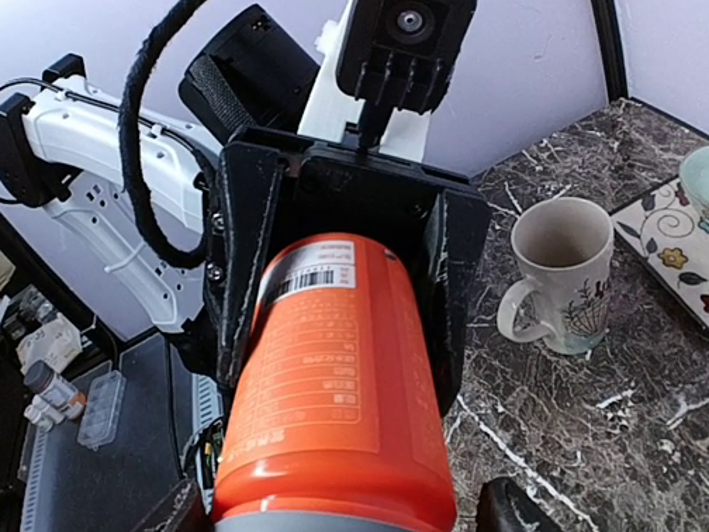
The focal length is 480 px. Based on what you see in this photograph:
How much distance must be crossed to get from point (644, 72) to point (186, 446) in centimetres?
90.9

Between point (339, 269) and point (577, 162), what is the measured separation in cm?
63.9

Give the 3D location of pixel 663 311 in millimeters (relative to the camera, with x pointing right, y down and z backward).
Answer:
(325, 49, -436)

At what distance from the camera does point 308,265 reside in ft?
0.430

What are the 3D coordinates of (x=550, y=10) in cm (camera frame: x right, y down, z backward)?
(31.7, -40.8, -65.6)

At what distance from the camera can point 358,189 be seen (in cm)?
17.0

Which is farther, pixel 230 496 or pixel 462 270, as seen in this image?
pixel 462 270

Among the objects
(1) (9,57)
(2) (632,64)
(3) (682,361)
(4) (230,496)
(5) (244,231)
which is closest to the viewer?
(4) (230,496)

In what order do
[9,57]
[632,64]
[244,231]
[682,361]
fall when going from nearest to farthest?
1. [244,231]
2. [682,361]
3. [9,57]
4. [632,64]

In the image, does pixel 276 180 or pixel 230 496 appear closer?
pixel 230 496

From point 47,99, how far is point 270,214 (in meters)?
0.296

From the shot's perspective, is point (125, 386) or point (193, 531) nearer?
point (193, 531)

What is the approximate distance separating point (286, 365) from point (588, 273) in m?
0.337

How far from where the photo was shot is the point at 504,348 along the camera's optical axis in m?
0.494

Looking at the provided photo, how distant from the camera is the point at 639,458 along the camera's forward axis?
1.150 ft

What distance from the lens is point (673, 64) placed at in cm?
59.6

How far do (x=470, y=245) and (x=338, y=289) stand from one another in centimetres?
5.6

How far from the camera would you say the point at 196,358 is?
0.512 m

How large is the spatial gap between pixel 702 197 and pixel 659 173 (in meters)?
0.161

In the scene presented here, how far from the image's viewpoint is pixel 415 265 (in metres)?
0.173

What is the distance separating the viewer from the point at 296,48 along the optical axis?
9.15 inches

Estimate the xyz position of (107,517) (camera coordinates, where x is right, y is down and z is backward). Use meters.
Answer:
(-0.324, 0.333, -0.520)

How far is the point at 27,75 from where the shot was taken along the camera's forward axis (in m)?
0.501
